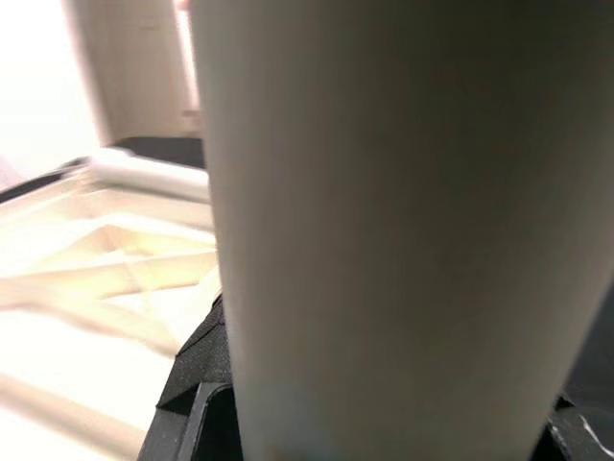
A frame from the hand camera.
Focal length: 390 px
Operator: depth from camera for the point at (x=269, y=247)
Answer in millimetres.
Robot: 49 mm
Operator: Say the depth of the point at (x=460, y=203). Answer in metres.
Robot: 0.040 m
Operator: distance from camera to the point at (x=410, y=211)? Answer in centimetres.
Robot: 4.1 cm
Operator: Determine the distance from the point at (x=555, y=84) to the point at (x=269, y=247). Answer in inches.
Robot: 1.4 in
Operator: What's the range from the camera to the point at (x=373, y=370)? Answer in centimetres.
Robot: 5.1 cm
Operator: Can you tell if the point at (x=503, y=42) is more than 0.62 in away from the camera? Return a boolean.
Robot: true
